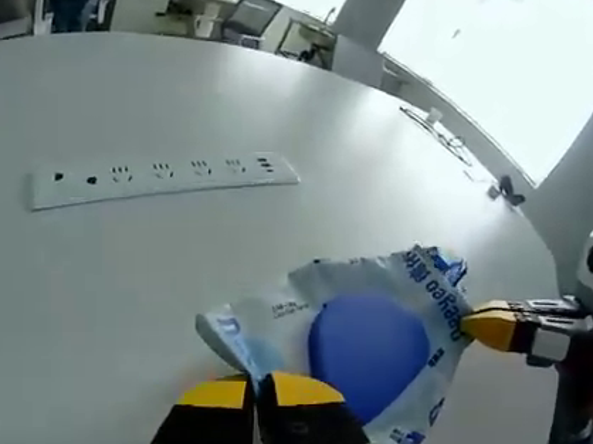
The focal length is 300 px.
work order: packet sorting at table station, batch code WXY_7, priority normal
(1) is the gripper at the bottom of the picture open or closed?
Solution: it looks just about closed, with its two fingers close together.
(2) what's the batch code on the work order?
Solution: the batch code is WXY_7.
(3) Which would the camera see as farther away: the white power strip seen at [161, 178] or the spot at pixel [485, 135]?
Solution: the spot at pixel [485, 135]
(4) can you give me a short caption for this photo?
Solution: two yellow-tipped grippers at a blue and white plastic packet on a big white table.
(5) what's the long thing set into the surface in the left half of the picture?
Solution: it's a white power strip with a row of sockets.
